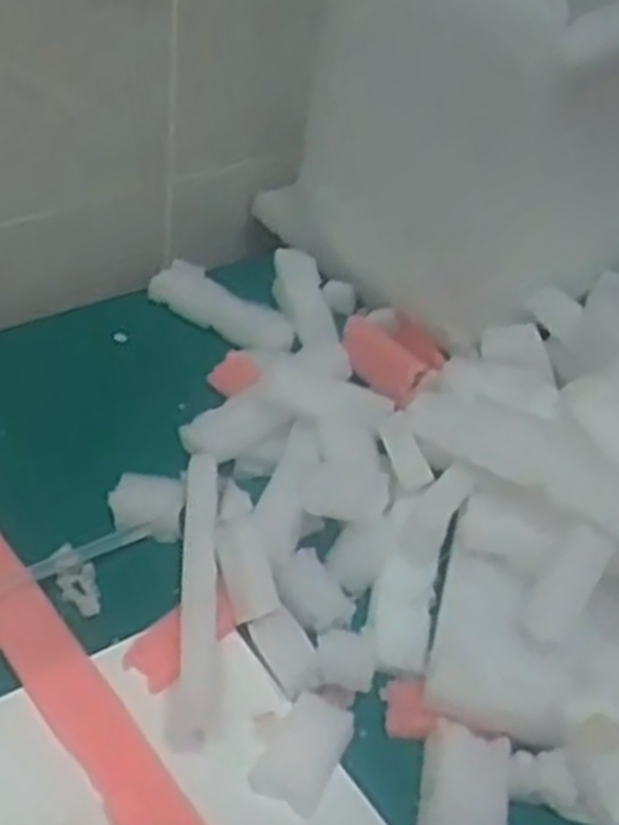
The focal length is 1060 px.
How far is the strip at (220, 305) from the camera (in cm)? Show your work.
Edges: (157, 273), (290, 348)
Actual size ≈ 10.6 cm
Size in pixels = √((290 − 157)² + (348 − 273)²) = 153 px
Distance = focal length × actual size / size in pixels = 1060 × 10.6 / 153 = 73.4 cm
